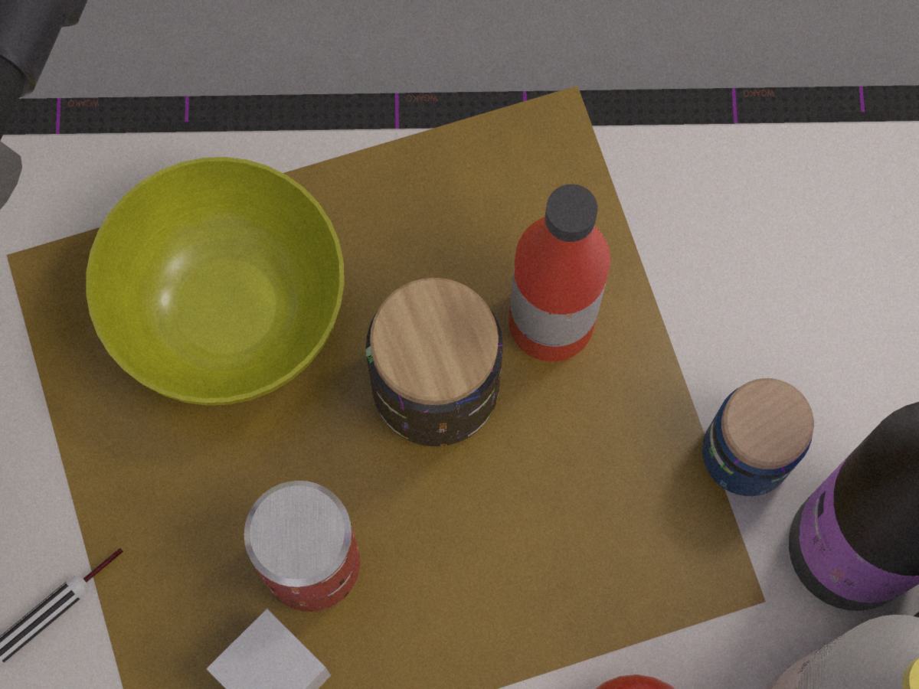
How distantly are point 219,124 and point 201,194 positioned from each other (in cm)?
74.1

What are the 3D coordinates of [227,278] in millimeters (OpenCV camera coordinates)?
(-163, -46, 1313)

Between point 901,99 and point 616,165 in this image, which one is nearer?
point 616,165

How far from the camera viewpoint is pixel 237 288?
1311 mm

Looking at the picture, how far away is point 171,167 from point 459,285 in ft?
0.739

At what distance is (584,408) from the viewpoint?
1293 millimetres

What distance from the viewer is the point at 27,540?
4.156ft

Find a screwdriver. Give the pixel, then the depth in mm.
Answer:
[47,612], 1238 mm

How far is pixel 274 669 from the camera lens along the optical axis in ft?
3.904

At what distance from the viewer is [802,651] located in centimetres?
124.9

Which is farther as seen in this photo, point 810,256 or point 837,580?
point 810,256

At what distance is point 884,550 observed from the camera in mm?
1067

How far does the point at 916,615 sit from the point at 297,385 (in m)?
0.444

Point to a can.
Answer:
(302,545)

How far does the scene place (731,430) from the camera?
1.191m

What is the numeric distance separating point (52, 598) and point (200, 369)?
0.183 meters

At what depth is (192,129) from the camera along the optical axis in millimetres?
2018

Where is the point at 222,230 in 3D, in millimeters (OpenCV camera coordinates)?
(-166, -80, 1314)

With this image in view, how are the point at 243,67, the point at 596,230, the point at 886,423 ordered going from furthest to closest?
the point at 243,67 > the point at 596,230 > the point at 886,423
